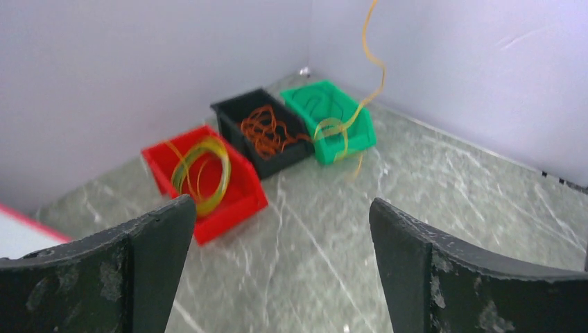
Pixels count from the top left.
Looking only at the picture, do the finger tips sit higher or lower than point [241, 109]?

Lower

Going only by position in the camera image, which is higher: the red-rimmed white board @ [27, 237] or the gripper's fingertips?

The gripper's fingertips

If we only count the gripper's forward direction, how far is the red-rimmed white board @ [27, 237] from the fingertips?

0.062 meters

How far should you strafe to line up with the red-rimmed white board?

Left: 0.284 meters

